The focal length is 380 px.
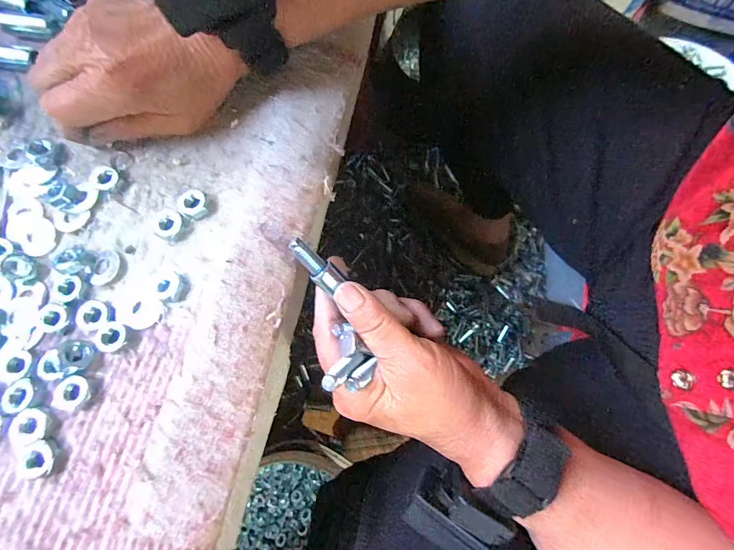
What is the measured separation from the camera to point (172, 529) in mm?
175

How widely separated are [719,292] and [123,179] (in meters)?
0.354

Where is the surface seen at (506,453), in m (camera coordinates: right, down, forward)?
(0.071, 0.091, 0.195)

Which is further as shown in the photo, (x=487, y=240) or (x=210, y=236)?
(x=487, y=240)

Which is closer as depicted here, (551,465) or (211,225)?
(551,465)

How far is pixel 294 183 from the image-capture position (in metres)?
0.232

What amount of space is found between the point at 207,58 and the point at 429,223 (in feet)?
1.662

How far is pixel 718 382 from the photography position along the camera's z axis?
0.698ft

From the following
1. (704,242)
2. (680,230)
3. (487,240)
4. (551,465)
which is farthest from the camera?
(487,240)

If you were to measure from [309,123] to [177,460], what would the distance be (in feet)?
0.671

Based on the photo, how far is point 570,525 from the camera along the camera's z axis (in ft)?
0.635

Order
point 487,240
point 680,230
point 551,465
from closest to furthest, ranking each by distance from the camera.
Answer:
point 551,465, point 680,230, point 487,240

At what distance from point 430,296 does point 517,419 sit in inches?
15.34

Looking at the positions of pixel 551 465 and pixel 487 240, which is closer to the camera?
pixel 551 465

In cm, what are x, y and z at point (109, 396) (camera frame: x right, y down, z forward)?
(-13.4, 6.3, 19.8)

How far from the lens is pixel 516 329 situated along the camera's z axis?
658 millimetres

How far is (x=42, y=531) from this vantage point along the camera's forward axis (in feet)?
0.583

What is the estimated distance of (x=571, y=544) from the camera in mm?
197

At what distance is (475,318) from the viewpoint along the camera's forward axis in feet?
2.054

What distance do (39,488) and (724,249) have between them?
14.68 inches

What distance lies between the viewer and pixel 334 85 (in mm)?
254

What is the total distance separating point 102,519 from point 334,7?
288 mm

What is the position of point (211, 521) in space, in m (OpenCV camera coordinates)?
(-0.074, 0.117, 0.180)
